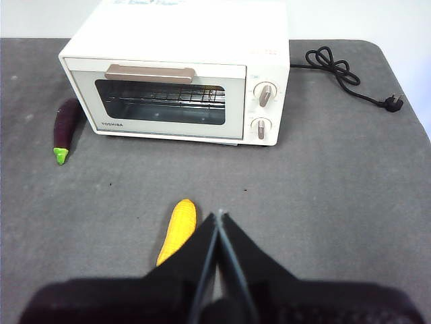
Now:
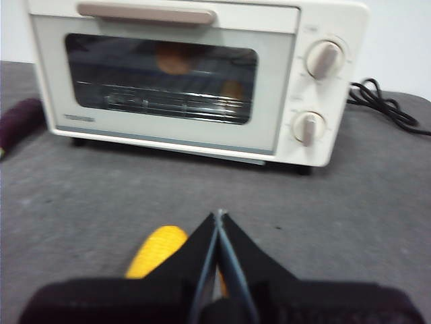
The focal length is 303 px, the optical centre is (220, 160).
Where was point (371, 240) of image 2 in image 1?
[296, 192]
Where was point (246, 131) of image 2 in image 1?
[224, 128]
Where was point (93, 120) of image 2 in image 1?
[122, 125]
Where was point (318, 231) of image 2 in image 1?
[267, 189]
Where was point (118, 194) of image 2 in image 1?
[149, 175]
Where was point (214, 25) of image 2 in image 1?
[195, 75]
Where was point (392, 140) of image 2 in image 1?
[334, 104]
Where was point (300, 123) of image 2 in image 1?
[255, 124]
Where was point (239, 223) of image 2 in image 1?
[222, 188]
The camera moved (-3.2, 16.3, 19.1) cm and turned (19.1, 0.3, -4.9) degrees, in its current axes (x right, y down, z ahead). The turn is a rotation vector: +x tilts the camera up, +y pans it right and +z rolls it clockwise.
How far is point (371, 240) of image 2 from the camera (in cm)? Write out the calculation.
Match in image 1: (296, 192)
Lens distortion: small
With the camera's turn undone = (296, 192) rotated by (-19.1, -0.3, 4.9) degrees = (294, 309)
Disparity in x = 294 - 371 = -77 px
Pixels from centre = 294 - 220 = 74 px
Depth = (focal length · move right - pixels from centre · move ahead) / disparity = (303 · (-3.2) - 74 · 19.1) / (-77) = (-969.6 - 1413.4) / (-77) = -2383 / (-77) = 30.9 cm
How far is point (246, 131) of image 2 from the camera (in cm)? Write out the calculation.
Match in image 1: (224, 128)
Lens distortion: small
With the camera's turn undone = (224, 128) rotated by (-19.1, -0.3, 4.9) degrees = (221, 231)
Disparity in y = 231 - 131 = 100 px
Pixels from centre = 231 - 160 = 71 px
Depth = (focal length · move down - pixels from centre · move ahead) / disparity = (303 · 16.3 - 71 · 19.1) / 100 = (4938.9 - 1356.1) / 100 = 3582.8 / 100 = 35.8 cm
